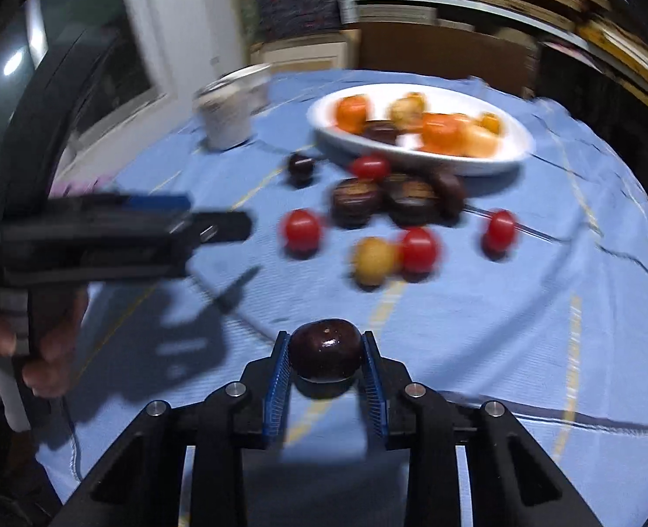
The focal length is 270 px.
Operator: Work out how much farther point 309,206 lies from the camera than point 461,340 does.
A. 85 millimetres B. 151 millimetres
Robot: A
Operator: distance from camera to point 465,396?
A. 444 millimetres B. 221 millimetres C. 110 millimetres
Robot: C
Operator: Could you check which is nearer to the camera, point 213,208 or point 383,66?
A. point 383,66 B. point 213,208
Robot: B
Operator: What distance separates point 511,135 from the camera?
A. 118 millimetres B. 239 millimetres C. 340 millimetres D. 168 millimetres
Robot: B
